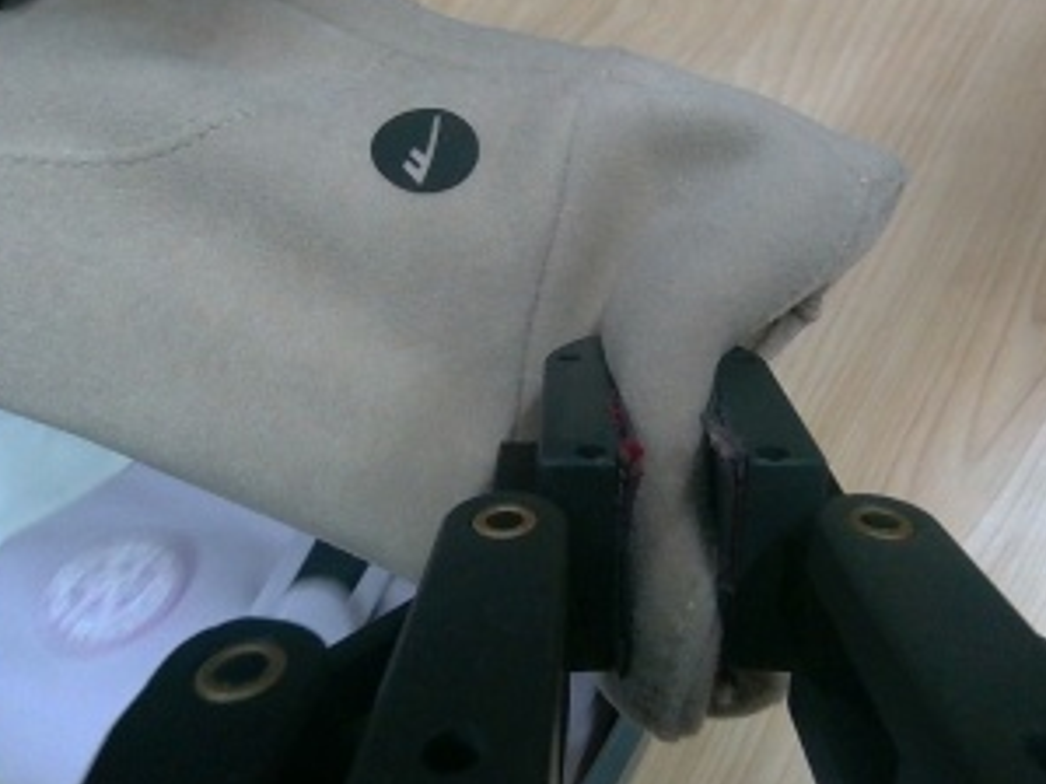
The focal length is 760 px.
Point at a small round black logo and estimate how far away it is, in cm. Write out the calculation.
Pixel: (425, 141)
Opposite edges: (372, 150), (477, 150)
Apparent size = 477 − 372 = 105 px
True size ≈ 1.9 cm
Distance = focal length × true size ÷ apparent size = 760 × 1.9 ÷ 105 = 13.8 cm
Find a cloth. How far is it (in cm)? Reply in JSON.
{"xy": [246, 204], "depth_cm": 12.3}
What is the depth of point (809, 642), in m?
0.073
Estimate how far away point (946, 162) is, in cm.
25.5
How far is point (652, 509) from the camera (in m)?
0.088
